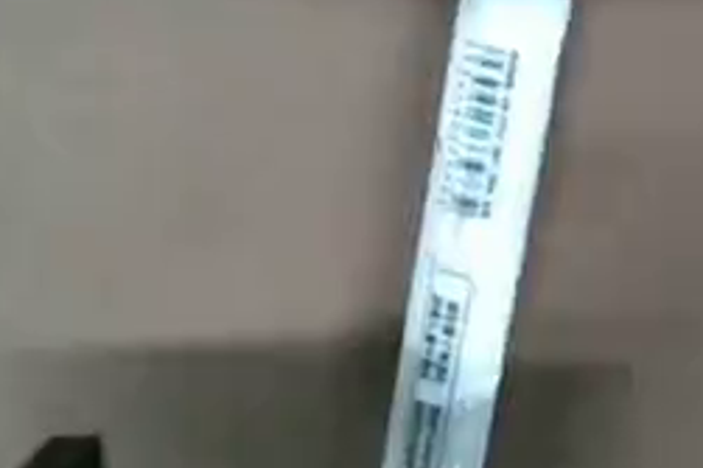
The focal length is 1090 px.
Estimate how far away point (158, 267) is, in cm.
16.3
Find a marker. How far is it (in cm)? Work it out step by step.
Location: (511, 32)
Edge pixels: (422, 229), (524, 248)
Apparent size = √((524 − 422)² + (248 − 229)²) = 104 px
True size ≈ 1.5 cm
Distance = focal length × true size / apparent size = 1090 × 1.5 / 104 = 15.7 cm
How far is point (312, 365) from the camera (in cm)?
16.8
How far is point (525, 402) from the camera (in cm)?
17.1
